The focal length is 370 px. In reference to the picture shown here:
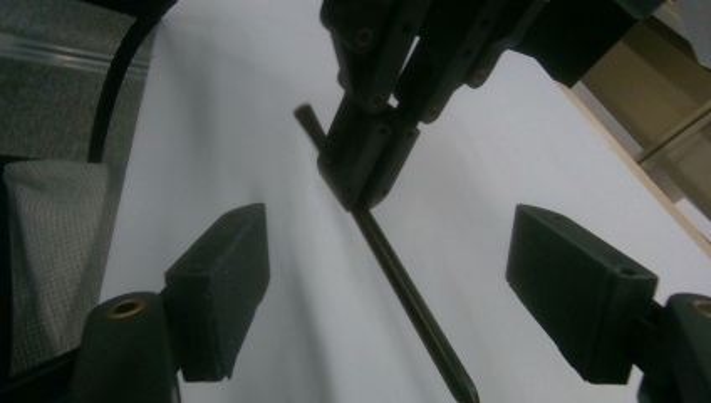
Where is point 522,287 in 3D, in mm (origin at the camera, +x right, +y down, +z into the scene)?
(46, 24, 99)

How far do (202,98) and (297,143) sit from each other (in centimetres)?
6.6

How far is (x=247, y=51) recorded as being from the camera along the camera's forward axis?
0.918 ft

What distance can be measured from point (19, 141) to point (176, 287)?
106.8 cm

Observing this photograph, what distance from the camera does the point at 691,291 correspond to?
1.008 feet

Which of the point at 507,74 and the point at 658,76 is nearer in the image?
the point at 507,74

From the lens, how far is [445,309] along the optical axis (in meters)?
0.200

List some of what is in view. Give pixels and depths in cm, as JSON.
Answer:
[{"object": "rod", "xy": [406, 291], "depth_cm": 13.1}]

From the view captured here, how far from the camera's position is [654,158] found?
1348mm

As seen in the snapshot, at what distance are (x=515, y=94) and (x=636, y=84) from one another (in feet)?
4.692

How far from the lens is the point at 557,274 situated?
0.084 m

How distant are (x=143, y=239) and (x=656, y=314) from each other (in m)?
0.177

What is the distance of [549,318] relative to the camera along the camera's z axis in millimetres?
87

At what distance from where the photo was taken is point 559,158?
1.206 ft

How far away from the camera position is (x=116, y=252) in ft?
0.501

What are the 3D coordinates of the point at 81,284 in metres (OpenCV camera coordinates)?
(-0.138, 0.042, 0.182)

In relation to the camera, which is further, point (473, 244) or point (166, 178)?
point (473, 244)

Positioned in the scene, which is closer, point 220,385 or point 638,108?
point 220,385
